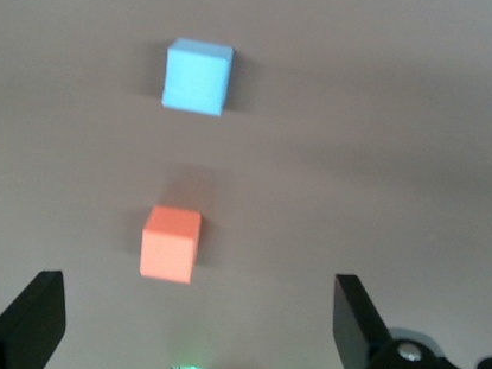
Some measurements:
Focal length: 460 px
From which side should air be blown at the orange block at x=172, y=228 to move it away from the photo's middle, left or right?
A) left
B) right
B
If the orange block at x=172, y=228 slid sideways at a constant speed, which way, left or right, would get it out of the photo sooner?
A) right
B) left
B
